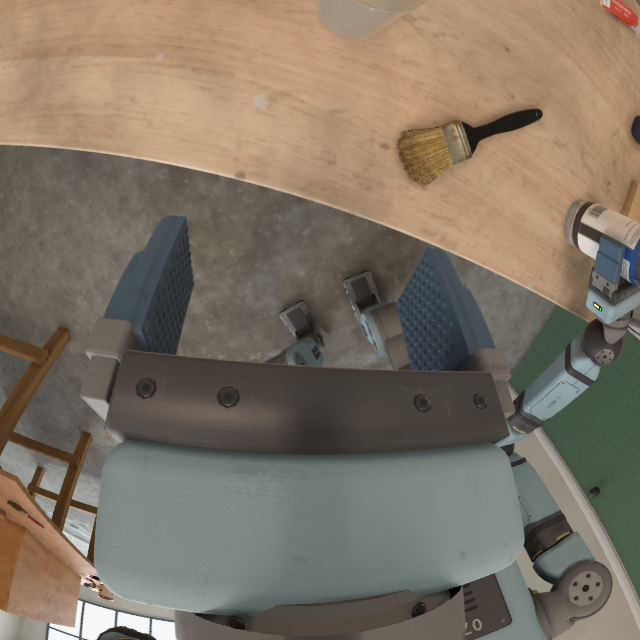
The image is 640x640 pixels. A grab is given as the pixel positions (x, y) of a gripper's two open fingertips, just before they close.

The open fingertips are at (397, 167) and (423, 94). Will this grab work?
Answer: No

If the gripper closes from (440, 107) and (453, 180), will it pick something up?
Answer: Yes

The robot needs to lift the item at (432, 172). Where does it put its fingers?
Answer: [[474, 115], [482, 151]]

